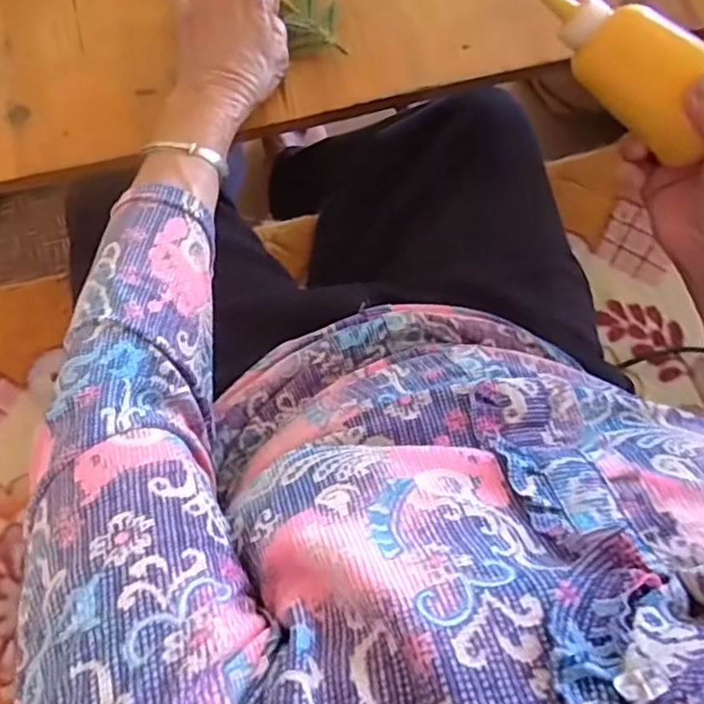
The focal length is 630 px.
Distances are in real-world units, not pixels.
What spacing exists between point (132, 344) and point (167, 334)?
2.4cm

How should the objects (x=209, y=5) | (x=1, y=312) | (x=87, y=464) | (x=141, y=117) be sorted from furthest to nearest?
(x=1, y=312)
(x=141, y=117)
(x=209, y=5)
(x=87, y=464)

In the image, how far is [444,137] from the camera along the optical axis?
0.547 metres

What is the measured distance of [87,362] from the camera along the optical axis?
288 mm

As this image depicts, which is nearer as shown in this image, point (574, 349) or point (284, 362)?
point (284, 362)

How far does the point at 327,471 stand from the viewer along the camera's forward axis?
11.06 inches

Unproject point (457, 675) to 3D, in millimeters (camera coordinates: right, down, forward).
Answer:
(26, 83, 183)

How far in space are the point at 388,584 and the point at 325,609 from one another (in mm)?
30

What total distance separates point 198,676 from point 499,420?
0.177 m

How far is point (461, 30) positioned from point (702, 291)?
9.59 inches

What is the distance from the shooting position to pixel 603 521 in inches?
10.17

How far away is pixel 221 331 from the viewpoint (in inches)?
18.58

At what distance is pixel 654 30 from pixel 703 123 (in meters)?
0.060

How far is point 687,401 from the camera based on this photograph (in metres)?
0.625

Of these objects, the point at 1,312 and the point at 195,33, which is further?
the point at 1,312

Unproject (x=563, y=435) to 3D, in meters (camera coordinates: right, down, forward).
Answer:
(0.096, 0.036, 0.314)

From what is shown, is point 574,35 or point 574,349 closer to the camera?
point 574,35

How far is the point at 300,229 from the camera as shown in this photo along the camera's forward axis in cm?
59.0

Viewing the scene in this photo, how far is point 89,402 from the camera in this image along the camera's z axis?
276 millimetres

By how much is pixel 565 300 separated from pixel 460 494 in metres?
0.293

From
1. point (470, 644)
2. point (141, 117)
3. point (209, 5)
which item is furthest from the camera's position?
point (141, 117)

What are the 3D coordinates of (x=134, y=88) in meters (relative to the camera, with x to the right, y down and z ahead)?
(-0.157, -0.190, 0.418)

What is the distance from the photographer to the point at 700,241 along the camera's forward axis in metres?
0.398
